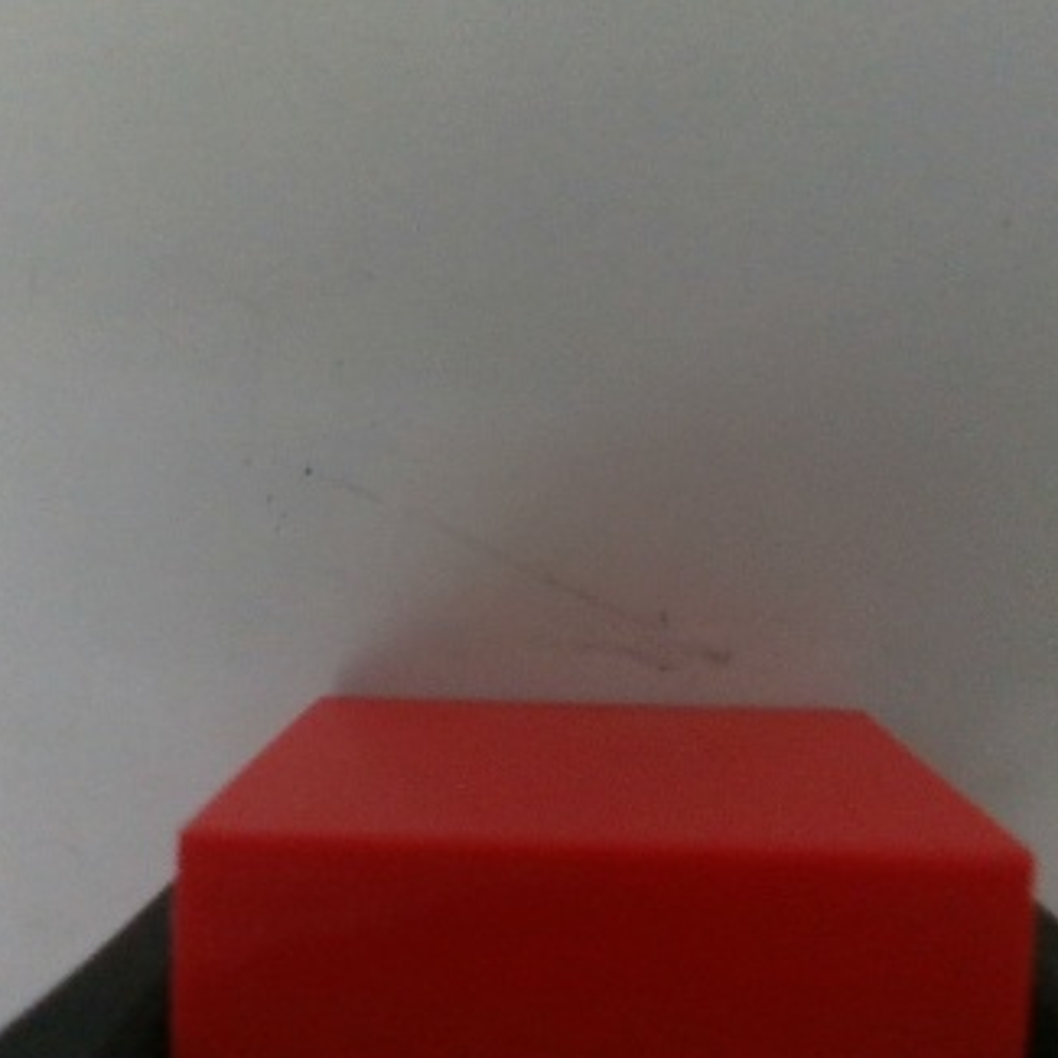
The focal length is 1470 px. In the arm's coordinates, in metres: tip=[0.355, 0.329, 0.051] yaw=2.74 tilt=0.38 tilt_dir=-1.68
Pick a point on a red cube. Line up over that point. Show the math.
Red cube: pixel (603, 942)
Where the gripper would land: (584, 973)
Gap right in the image ≈ 0.002 m
Gap up in the image ≈ 0.010 m
Image right, in the arm's axes = (cos(yaw), sin(yaw)) = (cos(2.74), sin(2.74)) = (-0.920, 0.391)
Image up, in the arm's axes = (-sin(yaw), cos(yaw)) = (-0.391, -0.920)
Move = gap right · image right + gap up · image up = 0.002 · (-0.920, 0.391) + 0.010 · (-0.391, -0.920) = (-0.006, -0.008) m
New position = tip + move = (0.355, 0.329) + (-0.006, -0.008) = (0.349, 0.321) m
Distance to move = √((-0.006)² + (-0.008)²) = 0.010 m
Lined up before moving (within 0.02 m)? 0.010 < 0.02, so yes
